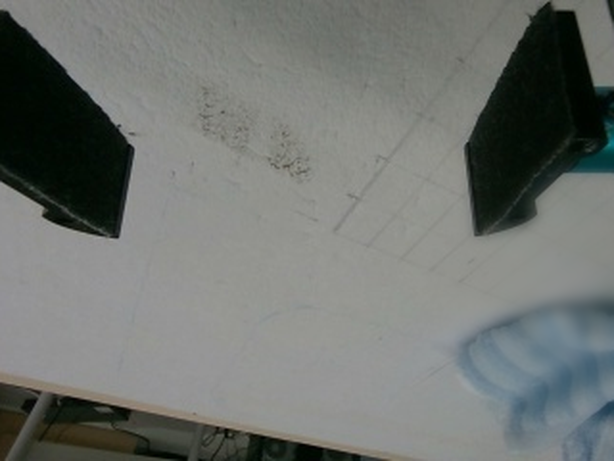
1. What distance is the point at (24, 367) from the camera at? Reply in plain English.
Approximately 323 mm.
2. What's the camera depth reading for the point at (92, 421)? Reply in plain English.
Around 2058 mm.
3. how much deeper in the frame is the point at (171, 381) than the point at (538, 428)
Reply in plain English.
Estimated 91 mm.
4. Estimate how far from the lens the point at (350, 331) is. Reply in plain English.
About 262 mm from the camera.
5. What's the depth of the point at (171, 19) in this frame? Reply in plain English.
About 137 mm.
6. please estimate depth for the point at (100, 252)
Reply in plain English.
It's about 223 mm away.
